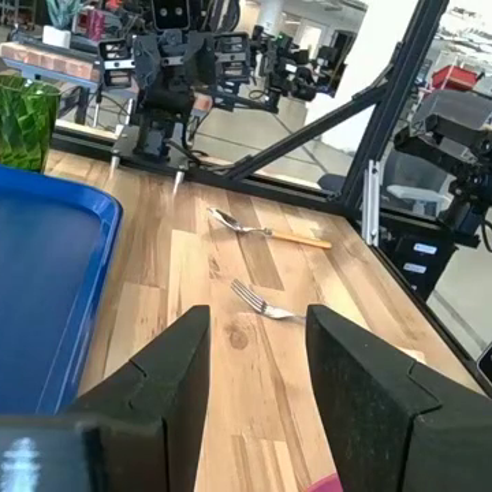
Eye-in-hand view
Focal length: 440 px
Input: tcp to the fork along the approach axis, how far
Round it.
Output: Approx. 0.31 m
Input: is the gripper right of the fork
Output: Nope
